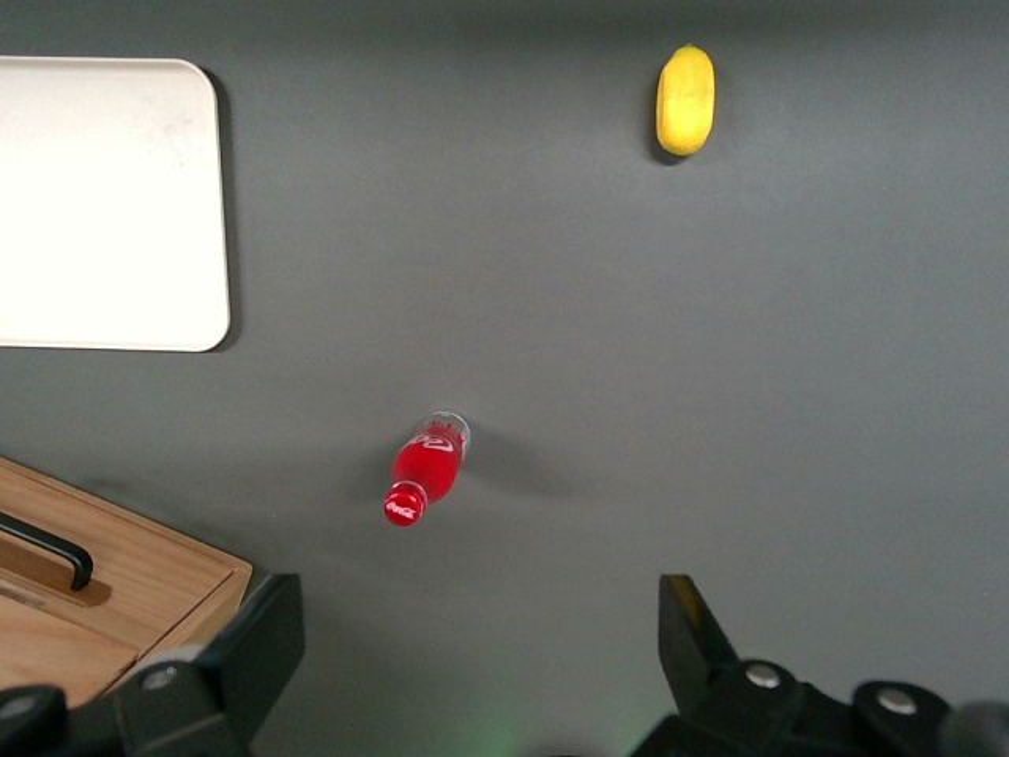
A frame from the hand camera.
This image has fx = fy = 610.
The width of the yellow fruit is 4.5 cm.
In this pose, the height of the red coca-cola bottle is 19.0 cm.
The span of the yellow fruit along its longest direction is 8.9 cm.
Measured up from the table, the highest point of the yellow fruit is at 4.9 cm.
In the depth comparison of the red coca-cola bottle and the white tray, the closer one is the red coca-cola bottle.
